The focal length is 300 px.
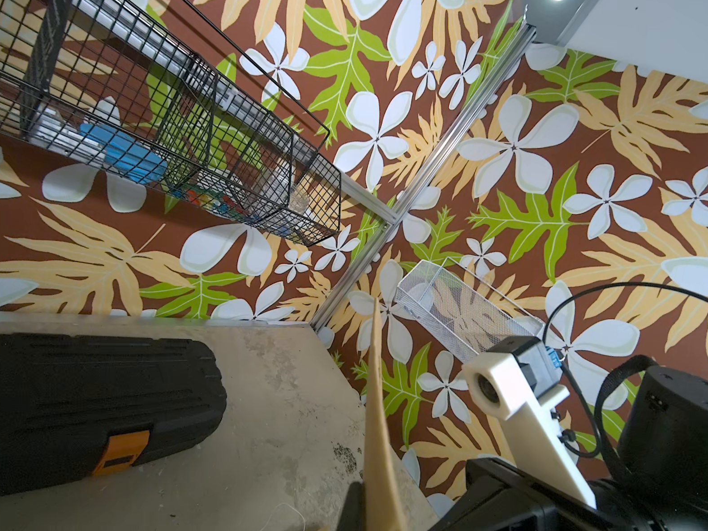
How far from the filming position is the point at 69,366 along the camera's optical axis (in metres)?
0.333

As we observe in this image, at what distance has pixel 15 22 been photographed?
28.2 cm

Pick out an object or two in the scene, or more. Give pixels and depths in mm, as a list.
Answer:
- black tool case (73,410): 306 mm

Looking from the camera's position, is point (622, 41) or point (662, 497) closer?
point (662, 497)

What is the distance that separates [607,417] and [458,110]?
0.679 meters

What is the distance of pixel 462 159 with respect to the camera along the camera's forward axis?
75.0 cm

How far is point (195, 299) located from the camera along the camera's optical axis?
60.1cm

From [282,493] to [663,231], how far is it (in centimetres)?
74.4

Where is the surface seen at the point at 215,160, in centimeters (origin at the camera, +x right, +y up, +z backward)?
(-20.2, 14.5, -45.5)

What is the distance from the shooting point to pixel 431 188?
0.789 meters

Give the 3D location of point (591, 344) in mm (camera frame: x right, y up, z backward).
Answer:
(443, -137, -534)

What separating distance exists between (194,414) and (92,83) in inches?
14.35

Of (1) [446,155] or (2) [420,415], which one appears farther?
(1) [446,155]

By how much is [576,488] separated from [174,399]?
400mm

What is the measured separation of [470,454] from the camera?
0.626m

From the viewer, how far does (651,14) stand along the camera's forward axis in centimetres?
57.2

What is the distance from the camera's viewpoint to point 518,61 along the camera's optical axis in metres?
0.712

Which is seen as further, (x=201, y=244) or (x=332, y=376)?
(x=332, y=376)
